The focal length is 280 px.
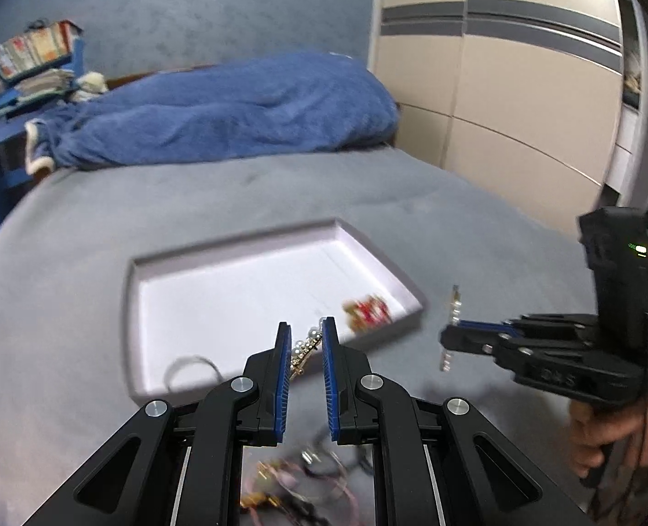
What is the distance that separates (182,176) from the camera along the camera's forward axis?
62.8cm

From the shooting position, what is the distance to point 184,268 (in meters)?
0.320

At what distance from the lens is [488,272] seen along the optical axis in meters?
0.398

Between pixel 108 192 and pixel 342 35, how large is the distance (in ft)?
5.933

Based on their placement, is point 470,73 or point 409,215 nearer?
point 409,215

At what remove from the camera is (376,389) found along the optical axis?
75 millimetres

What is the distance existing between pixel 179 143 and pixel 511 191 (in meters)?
1.402

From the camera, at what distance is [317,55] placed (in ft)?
3.335

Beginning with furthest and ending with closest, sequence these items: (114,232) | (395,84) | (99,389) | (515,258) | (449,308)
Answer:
(395,84) > (515,258) > (114,232) > (449,308) > (99,389)

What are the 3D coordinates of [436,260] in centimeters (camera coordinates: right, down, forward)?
(17.6, -0.4, 41.5)

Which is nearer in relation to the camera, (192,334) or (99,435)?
(99,435)

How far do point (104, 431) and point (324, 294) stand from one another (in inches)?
10.75

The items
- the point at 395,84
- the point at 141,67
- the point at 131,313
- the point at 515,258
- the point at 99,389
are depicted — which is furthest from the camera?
the point at 395,84

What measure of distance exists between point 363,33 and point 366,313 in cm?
209.9

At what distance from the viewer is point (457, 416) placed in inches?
2.49

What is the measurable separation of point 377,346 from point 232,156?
79.5 cm

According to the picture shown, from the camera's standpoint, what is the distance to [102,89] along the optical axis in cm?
91.0

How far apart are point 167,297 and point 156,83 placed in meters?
1.046

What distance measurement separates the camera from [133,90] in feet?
2.596

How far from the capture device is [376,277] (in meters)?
0.354

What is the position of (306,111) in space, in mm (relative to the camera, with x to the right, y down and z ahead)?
(-56, -537, 893)

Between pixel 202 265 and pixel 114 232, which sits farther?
pixel 114 232

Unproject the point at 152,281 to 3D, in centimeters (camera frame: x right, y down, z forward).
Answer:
(-21.0, 2.4, 30.0)
